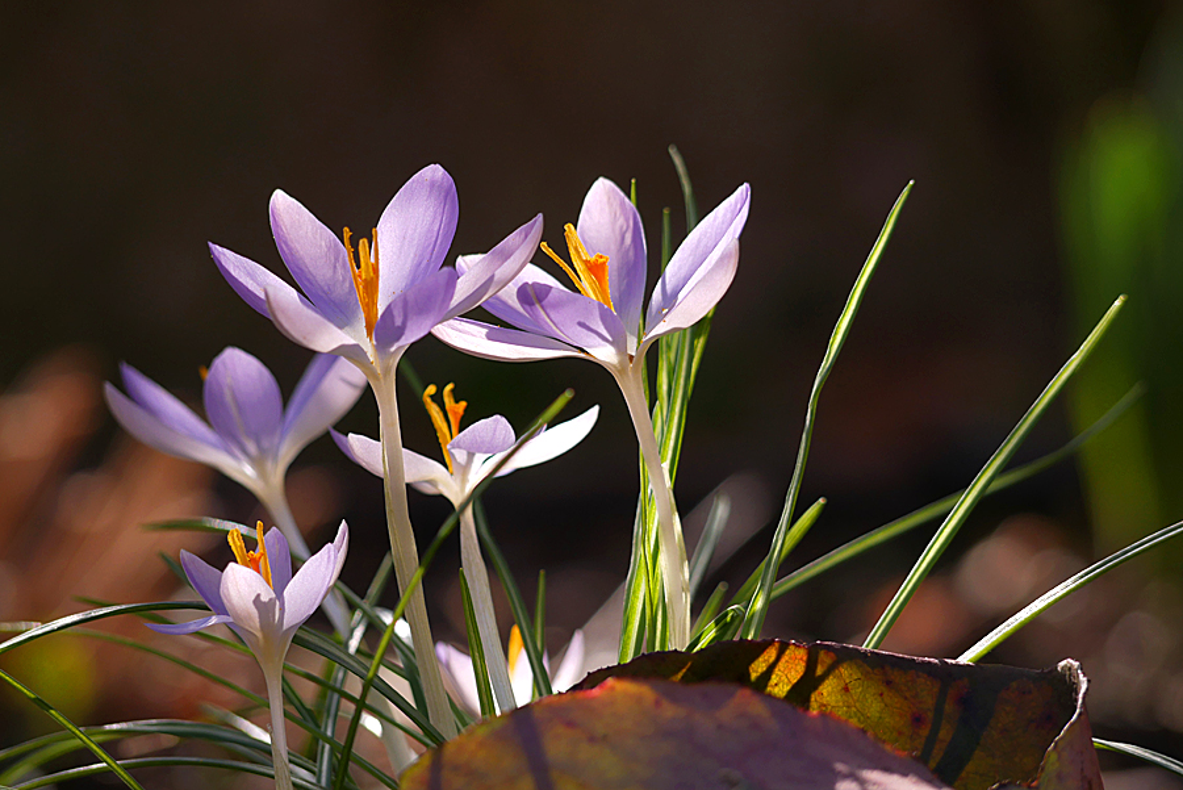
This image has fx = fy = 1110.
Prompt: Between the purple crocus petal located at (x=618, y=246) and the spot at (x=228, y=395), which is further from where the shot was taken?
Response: I think the spot at (x=228, y=395).

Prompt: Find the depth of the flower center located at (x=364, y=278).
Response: The depth is 20.2 cm.

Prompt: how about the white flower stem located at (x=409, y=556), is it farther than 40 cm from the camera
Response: No.

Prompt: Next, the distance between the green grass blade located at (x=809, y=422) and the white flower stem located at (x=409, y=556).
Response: approx 7.8 cm

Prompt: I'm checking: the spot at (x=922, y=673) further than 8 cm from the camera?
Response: Yes.

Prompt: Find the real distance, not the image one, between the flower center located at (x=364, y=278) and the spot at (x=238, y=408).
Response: Around 7.6 cm, point to point.

